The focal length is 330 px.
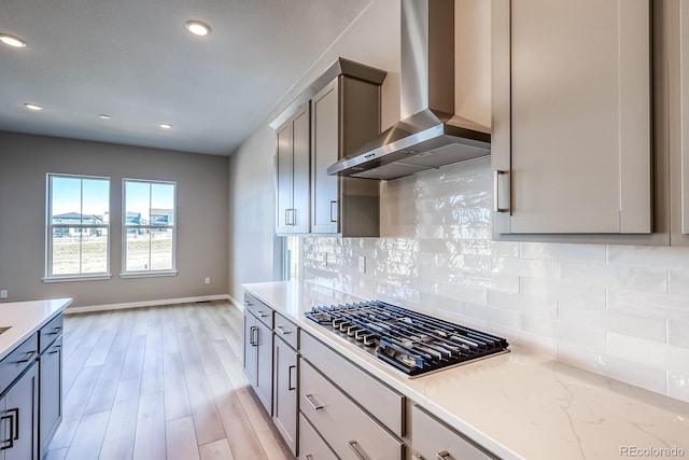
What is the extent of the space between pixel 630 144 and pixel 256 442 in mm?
2527

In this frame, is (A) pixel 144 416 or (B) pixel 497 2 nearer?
(B) pixel 497 2

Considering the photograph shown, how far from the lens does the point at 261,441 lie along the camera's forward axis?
7.34 feet

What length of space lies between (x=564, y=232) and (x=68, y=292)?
7.04 meters

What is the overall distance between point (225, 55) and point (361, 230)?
6.77 feet

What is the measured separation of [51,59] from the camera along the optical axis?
2980 mm

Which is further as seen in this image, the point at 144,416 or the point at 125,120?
the point at 125,120

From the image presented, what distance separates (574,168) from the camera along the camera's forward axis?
0.94 m

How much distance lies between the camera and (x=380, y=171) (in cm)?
192

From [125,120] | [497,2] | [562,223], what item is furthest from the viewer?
[125,120]

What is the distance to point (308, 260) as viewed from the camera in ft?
10.9

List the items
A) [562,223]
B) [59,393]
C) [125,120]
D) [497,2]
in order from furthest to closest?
[125,120], [59,393], [497,2], [562,223]

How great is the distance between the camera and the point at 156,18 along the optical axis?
7.95 ft

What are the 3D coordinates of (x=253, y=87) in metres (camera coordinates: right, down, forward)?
(-0.99, -1.55, 3.60)

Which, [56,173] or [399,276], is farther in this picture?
[56,173]

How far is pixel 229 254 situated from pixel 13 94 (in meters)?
3.88

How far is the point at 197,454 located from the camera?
2096 millimetres

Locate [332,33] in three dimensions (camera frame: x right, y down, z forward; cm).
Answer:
(-10, -158, 265)

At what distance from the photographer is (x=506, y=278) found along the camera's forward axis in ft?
4.81

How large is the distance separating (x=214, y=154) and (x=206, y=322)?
3375 mm

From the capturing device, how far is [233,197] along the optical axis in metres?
6.45

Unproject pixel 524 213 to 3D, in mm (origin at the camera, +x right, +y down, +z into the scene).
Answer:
(588, -53, 1073)

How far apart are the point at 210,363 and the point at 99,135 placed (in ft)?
14.0
